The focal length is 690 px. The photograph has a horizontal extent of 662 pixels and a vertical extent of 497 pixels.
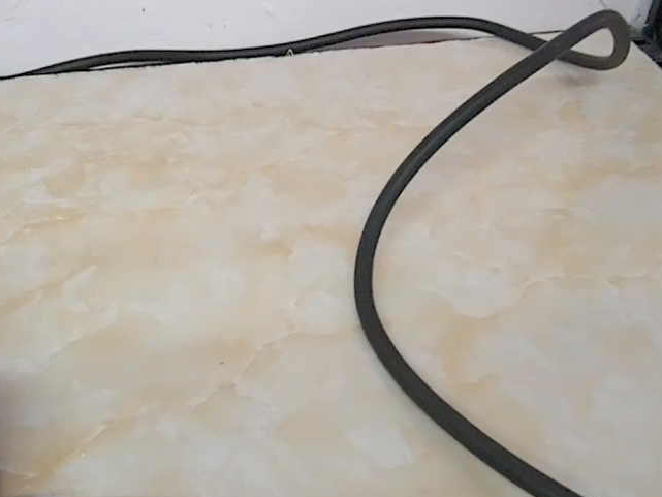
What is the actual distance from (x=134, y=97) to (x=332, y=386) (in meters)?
0.230

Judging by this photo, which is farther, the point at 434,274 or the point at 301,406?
the point at 434,274

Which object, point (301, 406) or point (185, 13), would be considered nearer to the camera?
point (301, 406)

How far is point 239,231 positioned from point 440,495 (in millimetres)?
145

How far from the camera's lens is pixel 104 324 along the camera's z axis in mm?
266

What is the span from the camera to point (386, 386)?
0.811 feet

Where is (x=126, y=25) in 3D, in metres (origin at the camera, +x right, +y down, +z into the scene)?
(-0.138, -0.137, 0.460)

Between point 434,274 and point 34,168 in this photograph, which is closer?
point 434,274

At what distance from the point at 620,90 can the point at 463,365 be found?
22.5 cm

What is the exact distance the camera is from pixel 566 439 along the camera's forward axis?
0.234 meters

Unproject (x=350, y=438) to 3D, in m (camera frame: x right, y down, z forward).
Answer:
(0.005, 0.059, 0.231)

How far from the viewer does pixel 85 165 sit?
0.349 meters

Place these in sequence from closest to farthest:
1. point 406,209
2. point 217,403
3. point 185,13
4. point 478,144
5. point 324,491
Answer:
1. point 324,491
2. point 217,403
3. point 406,209
4. point 478,144
5. point 185,13

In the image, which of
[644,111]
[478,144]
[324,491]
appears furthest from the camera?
[644,111]

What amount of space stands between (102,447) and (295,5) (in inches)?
13.01

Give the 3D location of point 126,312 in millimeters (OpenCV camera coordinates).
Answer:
(-83, 24, 272)

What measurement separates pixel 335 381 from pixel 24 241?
158 mm

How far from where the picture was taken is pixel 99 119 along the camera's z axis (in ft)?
1.251

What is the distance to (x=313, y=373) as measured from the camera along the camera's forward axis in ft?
0.825

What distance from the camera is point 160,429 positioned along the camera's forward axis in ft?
0.756

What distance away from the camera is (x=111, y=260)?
0.967ft

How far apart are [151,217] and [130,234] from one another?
14mm

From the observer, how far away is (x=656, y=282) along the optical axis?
0.292 meters
